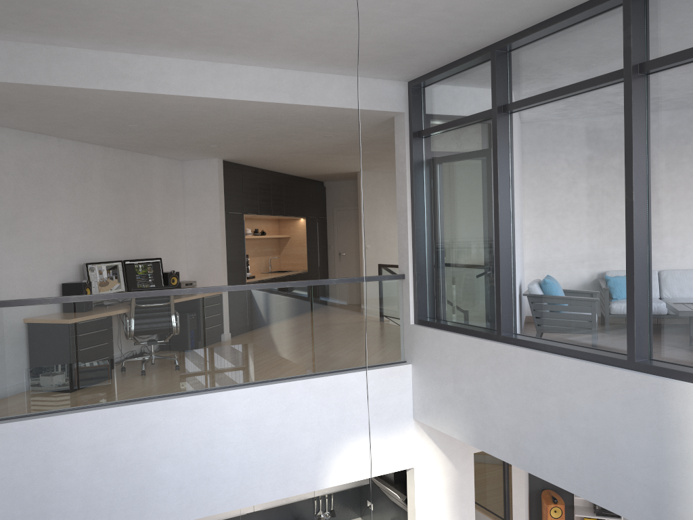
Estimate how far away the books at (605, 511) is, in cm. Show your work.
Edges: (592, 504), (620, 518)
Actual size ≈ 43.4 cm
Size in pixels = √((620 - 592)² + (518 - 504)²) = 31 px
Focal length ≈ 600 px
Distance = focal length · actual size / size in pixels = 600 · 43.4 / 31 = 840.0 cm
